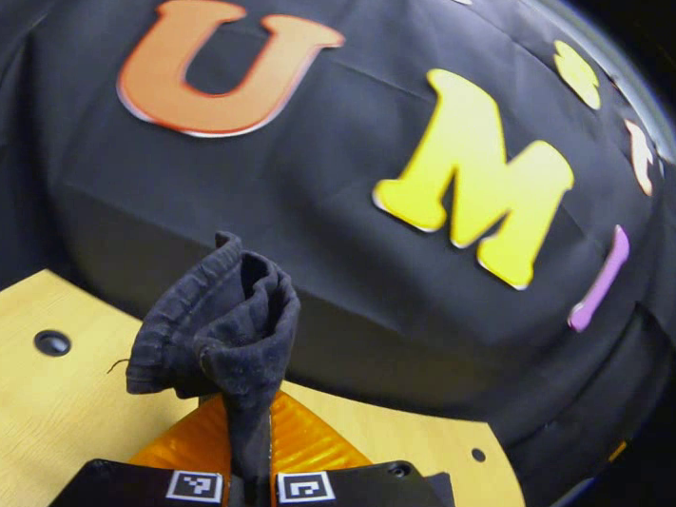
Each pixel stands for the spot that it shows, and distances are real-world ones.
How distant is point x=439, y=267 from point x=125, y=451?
~49.7 cm
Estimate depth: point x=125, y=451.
~19.3 cm
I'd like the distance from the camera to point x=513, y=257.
~46.4 cm
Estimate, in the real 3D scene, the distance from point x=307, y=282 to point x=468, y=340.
~31.4 cm
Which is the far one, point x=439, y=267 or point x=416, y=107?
Point x=439, y=267
